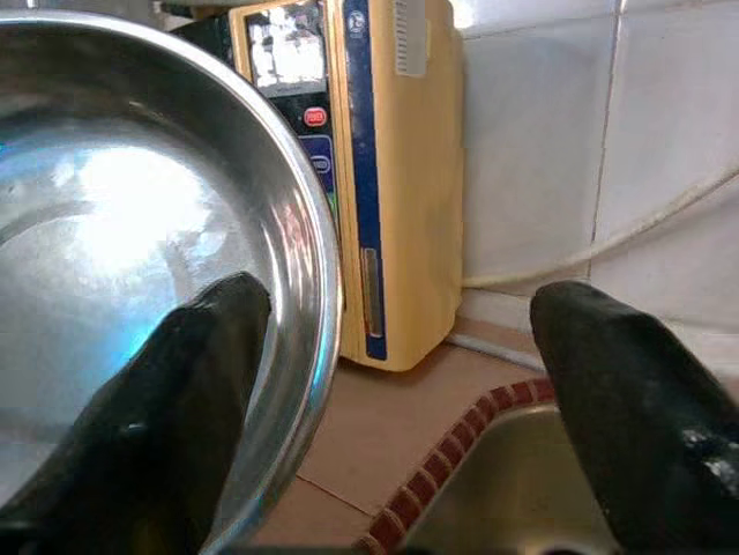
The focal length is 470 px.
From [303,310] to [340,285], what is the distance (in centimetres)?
1.5

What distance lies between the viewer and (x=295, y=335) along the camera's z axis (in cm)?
12.6

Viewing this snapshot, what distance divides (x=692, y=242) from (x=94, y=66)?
40.0 centimetres

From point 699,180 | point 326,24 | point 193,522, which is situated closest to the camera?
point 193,522

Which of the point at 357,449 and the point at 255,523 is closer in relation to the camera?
the point at 255,523

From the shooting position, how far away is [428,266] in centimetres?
35.5

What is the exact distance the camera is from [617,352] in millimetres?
70

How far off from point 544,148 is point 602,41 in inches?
3.53

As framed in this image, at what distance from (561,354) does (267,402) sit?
0.245 feet

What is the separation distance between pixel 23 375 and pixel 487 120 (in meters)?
0.395

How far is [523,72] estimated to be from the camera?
398 millimetres

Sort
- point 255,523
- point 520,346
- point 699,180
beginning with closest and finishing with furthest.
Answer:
point 255,523, point 699,180, point 520,346

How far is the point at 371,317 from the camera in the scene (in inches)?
13.40

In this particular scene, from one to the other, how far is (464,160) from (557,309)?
373 mm

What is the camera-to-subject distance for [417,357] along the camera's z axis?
35.8 centimetres

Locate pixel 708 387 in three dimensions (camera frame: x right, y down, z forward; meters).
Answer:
(0.045, 0.015, 0.061)

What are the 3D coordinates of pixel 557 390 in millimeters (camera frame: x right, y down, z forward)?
(38, 24, 93)

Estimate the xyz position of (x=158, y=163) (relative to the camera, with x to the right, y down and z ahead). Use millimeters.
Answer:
(-65, -33, 142)

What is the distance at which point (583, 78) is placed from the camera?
0.375 meters

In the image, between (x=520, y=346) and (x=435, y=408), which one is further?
(x=520, y=346)

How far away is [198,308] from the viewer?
0.078 m

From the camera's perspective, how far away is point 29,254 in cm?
13.8

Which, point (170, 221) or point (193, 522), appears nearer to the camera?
point (193, 522)
